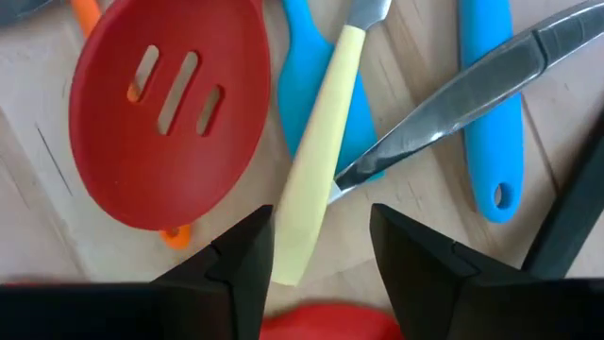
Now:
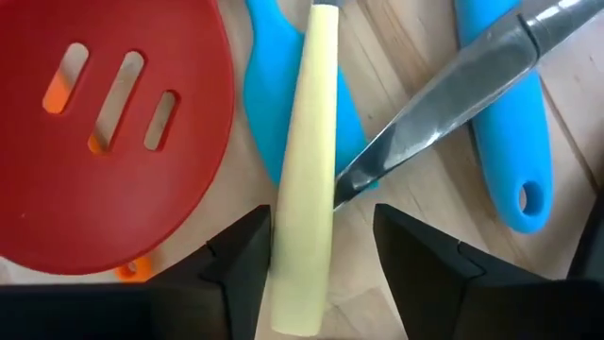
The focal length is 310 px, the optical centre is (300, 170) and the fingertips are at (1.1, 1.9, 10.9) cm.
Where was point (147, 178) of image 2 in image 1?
[197, 158]
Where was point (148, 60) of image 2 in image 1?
[203, 59]
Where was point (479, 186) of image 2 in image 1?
[465, 183]
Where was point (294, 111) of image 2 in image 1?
[313, 113]
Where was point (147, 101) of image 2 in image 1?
[200, 93]
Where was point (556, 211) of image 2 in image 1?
[523, 206]
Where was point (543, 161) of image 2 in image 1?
[516, 166]
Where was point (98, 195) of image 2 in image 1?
[163, 170]
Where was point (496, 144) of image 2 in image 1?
[481, 150]
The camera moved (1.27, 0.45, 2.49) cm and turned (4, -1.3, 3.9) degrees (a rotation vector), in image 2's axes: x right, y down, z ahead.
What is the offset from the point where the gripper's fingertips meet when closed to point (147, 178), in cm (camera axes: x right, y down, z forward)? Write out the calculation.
Match in image 1: (197, 158)
Lens distortion: small
With the camera's turn undone = (197, 158) rotated by (-4, 1.3, -3.9) degrees = (205, 186)
Parallax in x = 205 - 147 = 58 px
Pixels from centre = 205 - 300 = -95 px
Depth = (focal length * move right - pixels from centre * move ahead) / parallax = (310 * 1.27 - (-95) * 2.49) / 58 = (393.7 - (-236.55)) / 58 = 630.25 / 58 = 10.9 cm
Right of the camera = (x - centre x) * depth / focal length = (147 - 300) * 10.9 / 310 = -5.4 cm
Down from the camera = (y - centre y) * depth / focal length = (178 - 170) * 10.9 / 310 = 0.3 cm
From the fingertips = (right, down, depth) - fingertips = (-5.4, 0.3, 10.9) - (1.1, 1.9, 10.9) = (-6.5, -1.6, 0.0) cm
Between the fingers? no
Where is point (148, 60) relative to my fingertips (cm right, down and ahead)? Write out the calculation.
Match in image 1: (203, 59)
Lens distortion: small
With the camera's turn undone = (203, 59) rotated by (-4, 1.3, -3.9) degrees = (206, 90)
Parallax in x = 206 - 148 = 58 px
Pixels from centre = 206 - 300 = -94 px
Depth = (focal length * move right - pixels from centre * move ahead) / parallax = (310 * 1.27 - (-94) * 2.49) / 58 = (393.7 - (-234.06)) / 58 = 627.76 / 58 = 10.8 cm
Right of the camera = (x - centre x) * depth / focal length = (148 - 300) * 10.8 / 310 = -5.3 cm
Down from the camera = (y - centre y) * depth / focal length = (60 - 170) * 10.8 / 310 = -3.8 cm
From the fingertips = (right, down, depth) - fingertips = (-5.3, -3.8, 10.8) - (1.1, 1.9, 10.9) = (-6.4, -5.7, -0.1) cm
Between the fingers? no
